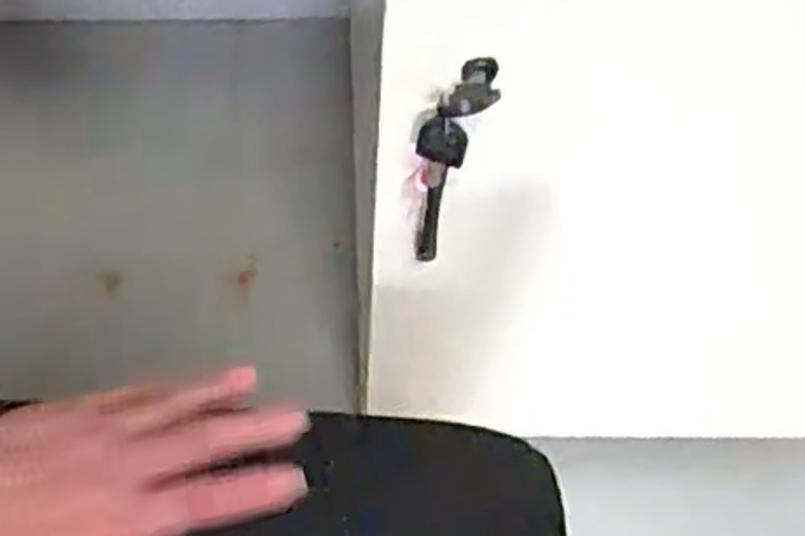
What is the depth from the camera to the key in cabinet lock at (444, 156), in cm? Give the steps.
Edges: (495, 58), (415, 257)
Actual size parallel to the image plane ≈ 11.3 cm
Apparent size = √((495 - 415)² + (257 - 58)²) = 214 px
Focal length ≈ 1030 px
Distance = focal length · actual size / apparent size = 1030 · 11.3 / 214 = 54.4 cm
